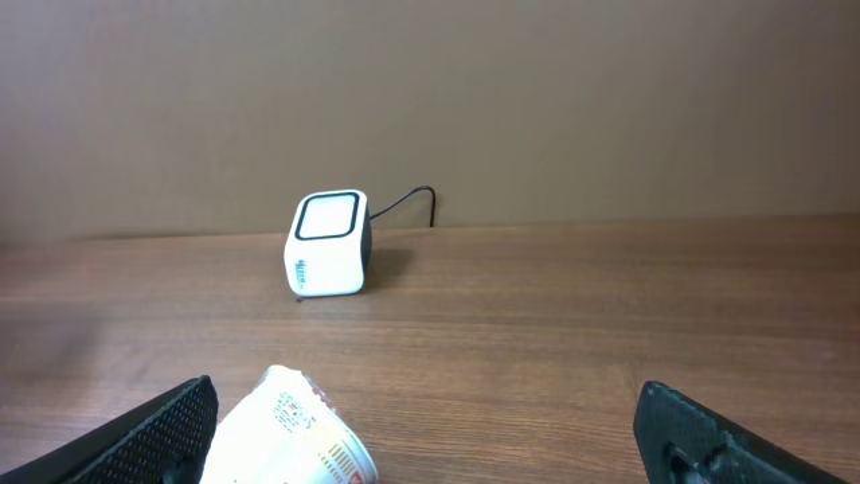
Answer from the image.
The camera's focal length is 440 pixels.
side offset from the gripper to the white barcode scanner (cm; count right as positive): -11.0
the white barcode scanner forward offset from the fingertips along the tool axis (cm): 37.2
